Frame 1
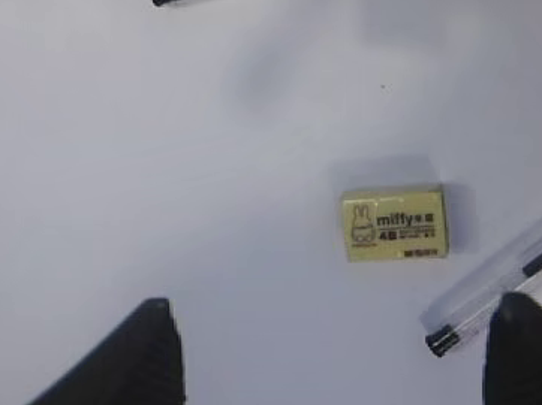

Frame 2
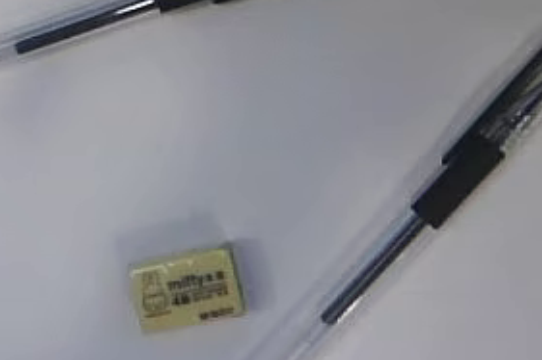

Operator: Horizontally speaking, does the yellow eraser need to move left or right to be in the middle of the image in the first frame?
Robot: left
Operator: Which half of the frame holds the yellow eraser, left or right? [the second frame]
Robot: left
